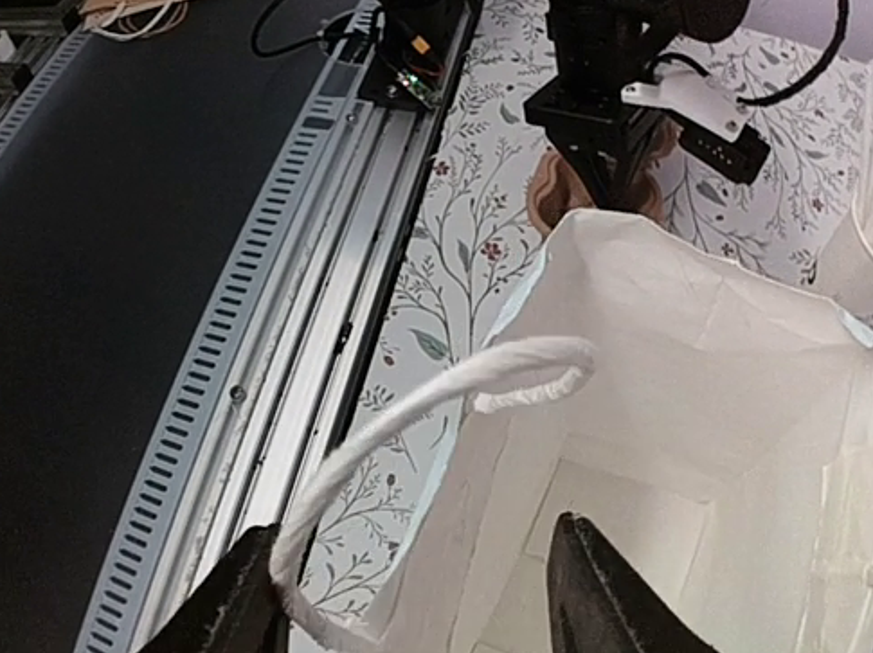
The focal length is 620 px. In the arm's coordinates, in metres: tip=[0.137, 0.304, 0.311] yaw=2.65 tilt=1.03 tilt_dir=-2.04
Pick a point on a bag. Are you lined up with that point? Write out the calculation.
Bag: at (794, 518)
Spot straight below the gripper: (435, 587)
Offset right in the image ≈ 0.139 m
Offset up in the image ≈ 0.003 m
Image right, in the arm's axes = (cos(yaw), sin(yaw)) = (cos(2.65), sin(2.65)) = (-0.882, 0.472)
Image up, in the arm's axes = (-sin(yaw), cos(yaw)) = (-0.472, -0.882)
Move = offset right × image right + offset up × image up = 0.139 × (-0.882, 0.472) + 0.003 × (-0.472, -0.882) = (-0.124, 0.063) m
Target = tip + move = (0.137, 0.304) + (-0.124, 0.063) = (0.013, 0.367) m
Distance to move = √((-0.124)² + 0.063²) = 0.139 m
Lined up (within 0.02 m)? 0.139 ≥ 0.02, so no
